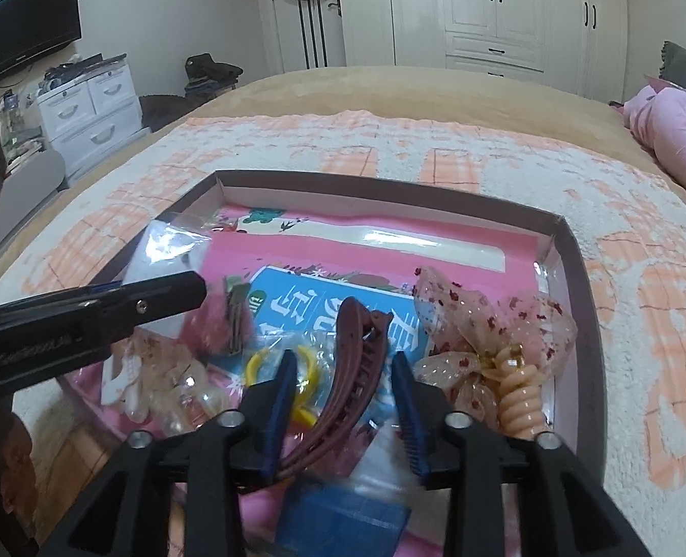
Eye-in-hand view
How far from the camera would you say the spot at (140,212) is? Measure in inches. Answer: 12.1 in
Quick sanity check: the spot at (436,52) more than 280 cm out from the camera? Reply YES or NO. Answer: NO
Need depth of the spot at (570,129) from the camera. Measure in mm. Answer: 496 mm
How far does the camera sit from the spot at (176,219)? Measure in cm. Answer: 24.0 cm
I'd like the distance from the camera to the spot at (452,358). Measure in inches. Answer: 4.8 in
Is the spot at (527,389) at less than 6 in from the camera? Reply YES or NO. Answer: YES
